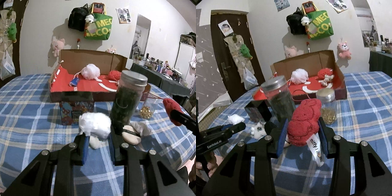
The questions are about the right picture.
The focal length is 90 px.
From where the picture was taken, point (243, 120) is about 19.2 centimeters away.
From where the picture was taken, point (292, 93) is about 39.7 centimeters away.
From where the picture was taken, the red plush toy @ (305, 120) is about 10.5 centimeters away.
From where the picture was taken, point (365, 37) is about 78.2 centimeters away.
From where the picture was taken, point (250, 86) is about 123.5 centimeters away.
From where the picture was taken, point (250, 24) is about 117.5 centimeters away.
